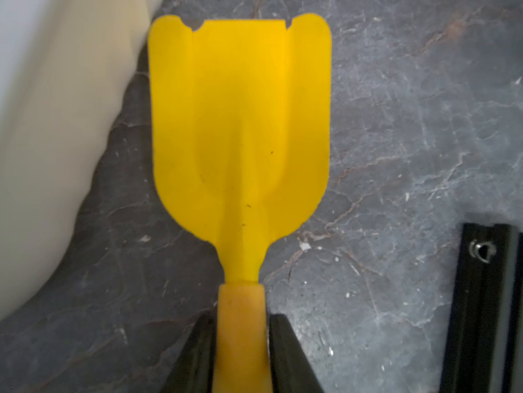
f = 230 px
Input: If this photo were flipped top-to-bottom, would the yellow shovel at (240, 125) appear to the right or left of the black grooved metal rail at (509, 314)?
Output: Left.
Input: Which would be the incorrect pick if the instruction was 'take the one on the right in this view', the yellow shovel at (240, 125) or the black grooved metal rail at (509, 314)?
Output: The yellow shovel.
